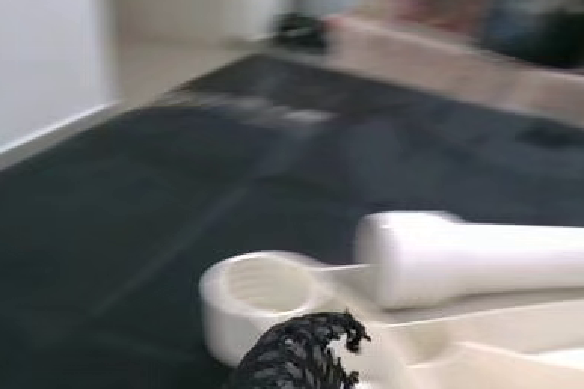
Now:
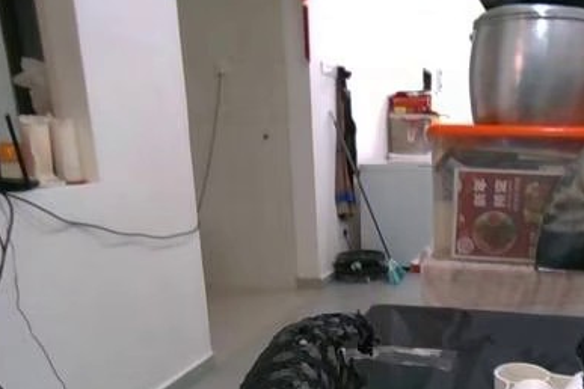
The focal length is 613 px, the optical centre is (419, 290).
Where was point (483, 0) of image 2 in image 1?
out of view
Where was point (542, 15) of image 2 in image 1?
out of view
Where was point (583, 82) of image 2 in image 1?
out of view
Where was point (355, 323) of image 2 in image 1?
on the gripper
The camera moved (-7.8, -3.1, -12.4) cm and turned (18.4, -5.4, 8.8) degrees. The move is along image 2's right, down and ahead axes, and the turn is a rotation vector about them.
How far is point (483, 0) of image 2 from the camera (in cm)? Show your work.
In image 1: out of view, so can't triangulate
Depth ~ 119.8 cm
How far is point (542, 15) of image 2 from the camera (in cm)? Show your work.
In image 1: out of view, so can't triangulate
Depth ~ 110.1 cm
